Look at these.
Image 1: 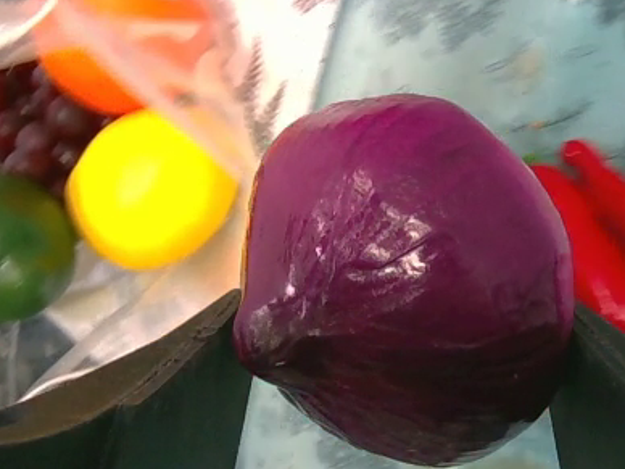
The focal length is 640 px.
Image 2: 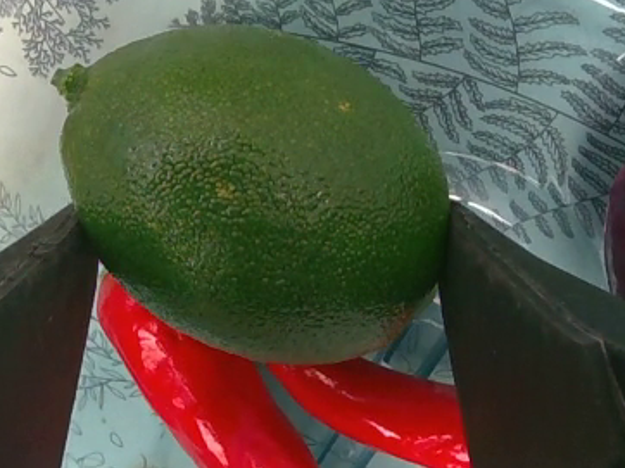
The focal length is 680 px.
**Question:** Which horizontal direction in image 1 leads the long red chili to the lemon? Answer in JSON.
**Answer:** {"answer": "left"}

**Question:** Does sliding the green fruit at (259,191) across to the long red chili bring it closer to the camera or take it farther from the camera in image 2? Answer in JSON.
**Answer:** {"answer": "farther"}

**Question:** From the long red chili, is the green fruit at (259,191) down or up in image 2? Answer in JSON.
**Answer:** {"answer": "up"}

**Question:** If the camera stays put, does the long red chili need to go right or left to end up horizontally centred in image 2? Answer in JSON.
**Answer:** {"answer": "right"}

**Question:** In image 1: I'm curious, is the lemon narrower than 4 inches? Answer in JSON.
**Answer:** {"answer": true}

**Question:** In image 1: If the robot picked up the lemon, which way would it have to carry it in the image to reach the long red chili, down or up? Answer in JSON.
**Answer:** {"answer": "down"}

